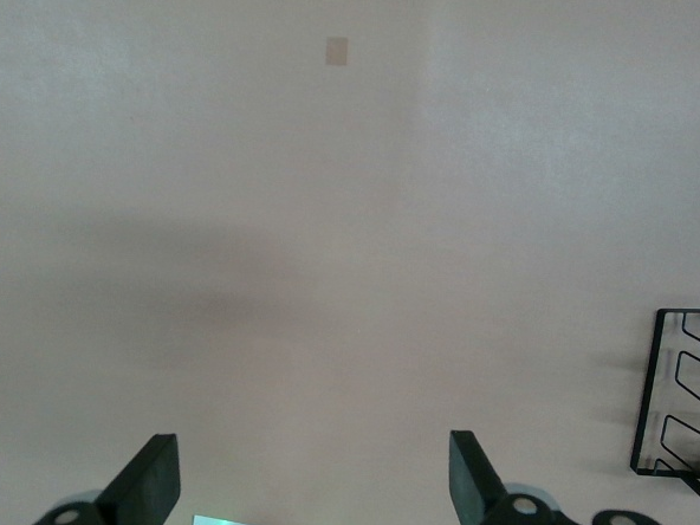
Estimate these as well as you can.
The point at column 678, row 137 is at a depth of 52.2 cm.
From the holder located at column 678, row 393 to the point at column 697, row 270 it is 16.0 cm.
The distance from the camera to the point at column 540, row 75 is 51.2 cm.
